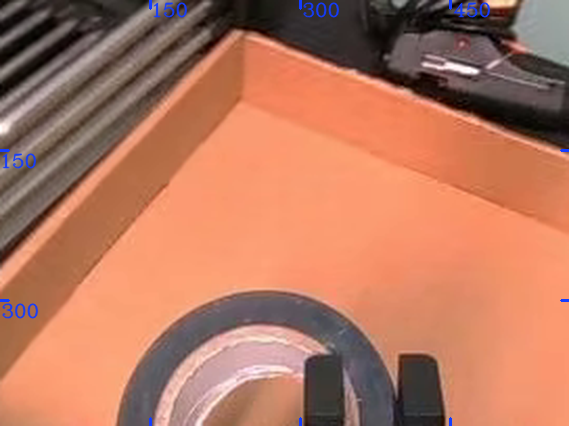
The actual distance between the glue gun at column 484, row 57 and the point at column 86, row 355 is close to 8.7 in.
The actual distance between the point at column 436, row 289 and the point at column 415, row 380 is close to 6.4 in.
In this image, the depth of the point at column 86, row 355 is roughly 11.9 in.
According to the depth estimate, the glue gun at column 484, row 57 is 15.1 in from the camera.
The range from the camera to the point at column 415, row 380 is 6.7 in.
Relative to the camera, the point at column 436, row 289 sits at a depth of 13.0 in.
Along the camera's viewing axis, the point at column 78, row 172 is 12.3 in out.
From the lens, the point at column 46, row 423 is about 11.2 in away.
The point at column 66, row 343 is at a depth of 12.0 in.
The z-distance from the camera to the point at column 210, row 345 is 7.5 in.
